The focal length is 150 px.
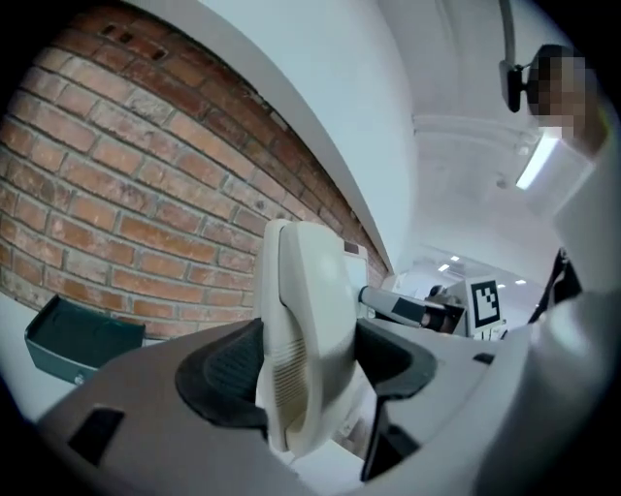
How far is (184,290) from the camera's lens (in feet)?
0.979

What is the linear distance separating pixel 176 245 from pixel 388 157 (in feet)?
3.307

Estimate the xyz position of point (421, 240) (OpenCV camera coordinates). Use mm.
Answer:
(2091, -127, 2396)

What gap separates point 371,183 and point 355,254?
54.0 centimetres

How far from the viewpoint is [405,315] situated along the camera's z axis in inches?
5.19

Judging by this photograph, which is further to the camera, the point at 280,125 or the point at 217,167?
the point at 280,125

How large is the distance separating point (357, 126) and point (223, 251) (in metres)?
0.590

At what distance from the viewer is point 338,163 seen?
43.3 cm

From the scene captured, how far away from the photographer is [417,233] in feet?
8.055

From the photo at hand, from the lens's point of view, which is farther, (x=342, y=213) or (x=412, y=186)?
(x=412, y=186)

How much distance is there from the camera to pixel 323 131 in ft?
1.064

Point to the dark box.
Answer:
[79,339]

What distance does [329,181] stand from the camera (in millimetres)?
601

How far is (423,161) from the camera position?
5.952 feet

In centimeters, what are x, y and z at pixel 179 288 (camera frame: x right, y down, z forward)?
(-32.7, 10.2, 28.8)

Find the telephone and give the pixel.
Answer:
[302,329]

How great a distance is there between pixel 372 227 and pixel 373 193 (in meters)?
0.255

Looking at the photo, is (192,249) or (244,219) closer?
(192,249)

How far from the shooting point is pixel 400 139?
0.830 meters
